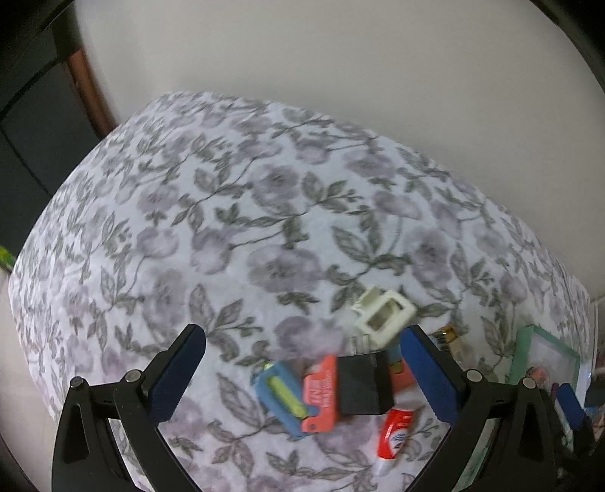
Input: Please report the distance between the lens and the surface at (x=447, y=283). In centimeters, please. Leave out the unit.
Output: 22.8
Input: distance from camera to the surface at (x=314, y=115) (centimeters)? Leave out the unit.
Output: 35.2
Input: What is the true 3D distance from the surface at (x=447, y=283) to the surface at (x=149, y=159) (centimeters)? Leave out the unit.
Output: 47.8
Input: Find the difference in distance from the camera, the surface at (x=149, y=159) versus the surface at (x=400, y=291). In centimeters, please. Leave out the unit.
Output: 8.5
